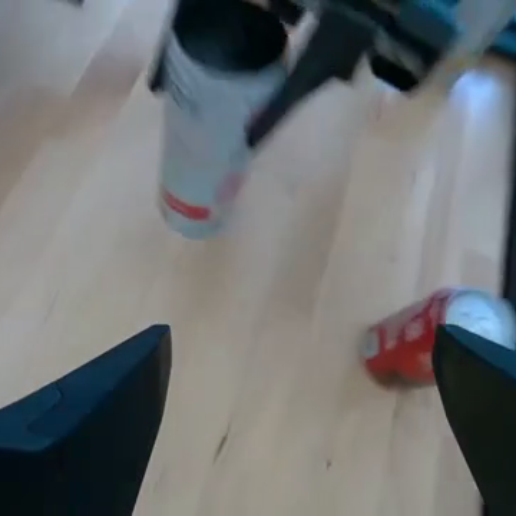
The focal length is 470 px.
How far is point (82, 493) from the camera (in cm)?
6.5
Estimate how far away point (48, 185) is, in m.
0.398
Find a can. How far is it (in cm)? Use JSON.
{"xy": [399, 343], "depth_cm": 35.1}
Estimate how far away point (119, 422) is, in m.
0.077
